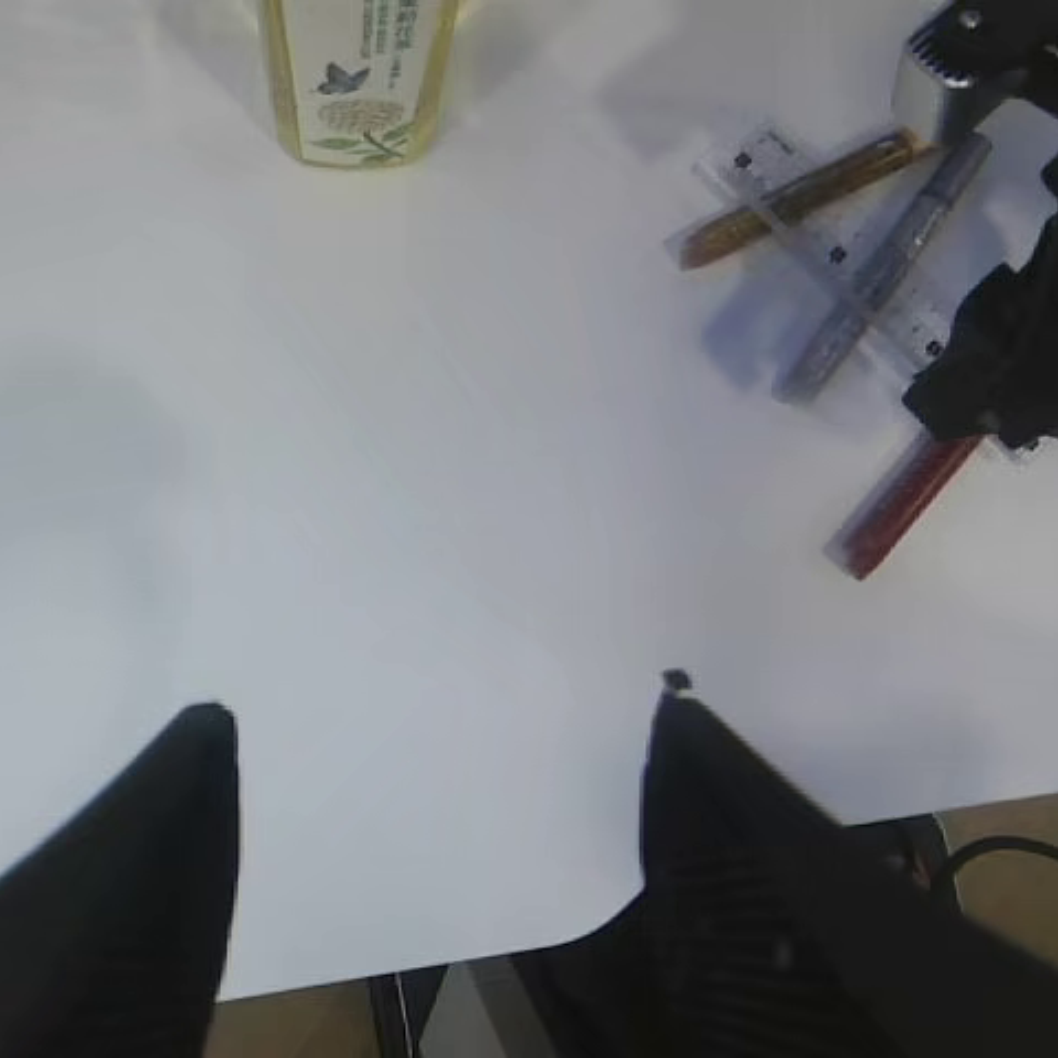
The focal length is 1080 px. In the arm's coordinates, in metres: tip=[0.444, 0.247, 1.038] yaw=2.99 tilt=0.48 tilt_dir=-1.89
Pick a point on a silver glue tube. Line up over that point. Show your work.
Silver glue tube: at (882, 274)
Spot straight below the gripper: (364, 658)
Offset right in the image ≈ 0.195 m
Offset up in the image ≈ 0.147 m
Image right, in the arm's axes = (cos(yaw), sin(yaw)) = (cos(2.99), sin(2.99)) = (-0.989, 0.151)
Image up, in the arm's axes = (-sin(yaw), cos(yaw)) = (-0.151, -0.989)
Move = offset right * image right + offset up * image up = 0.195 * (-0.989, 0.151) + 0.147 * (-0.151, -0.989) = (-0.215, -0.116) m
Target = tip + move = (0.444, 0.247) + (-0.215, -0.116) = (0.229, 0.131) m
Length of the move = sqrt((-0.215)^2 + (-0.116)^2) = 0.244 m
Lined up before moving (within 0.02 m)? 0.244 >= 0.02, so no
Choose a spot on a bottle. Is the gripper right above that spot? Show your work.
Bottle: at (358, 67)
Spot straight below the gripper: (364, 658)
Offset right in the image ≈ -0.007 m
Offset up in the image ≈ 0.180 m
Image right, in the arm's axes = (cos(yaw), sin(yaw)) = (cos(2.99), sin(2.99)) = (-0.989, 0.151)
Image up, in the arm's axes = (-sin(yaw), cos(yaw)) = (-0.151, -0.989)
Move = offset right * image right + offset up * image up = -0.007 * (-0.989, 0.151) + 0.180 * (-0.151, -0.989) = (-0.020, -0.179) m
Target = tip + move = (0.444, 0.247) + (-0.020, -0.179) = (0.424, 0.068) m
Length of the move = sqrt((-0.020)^2 + (-0.179)^2) = 0.180 m
Lined up (within 0.02 m)? 0.180 >= 0.02, so no
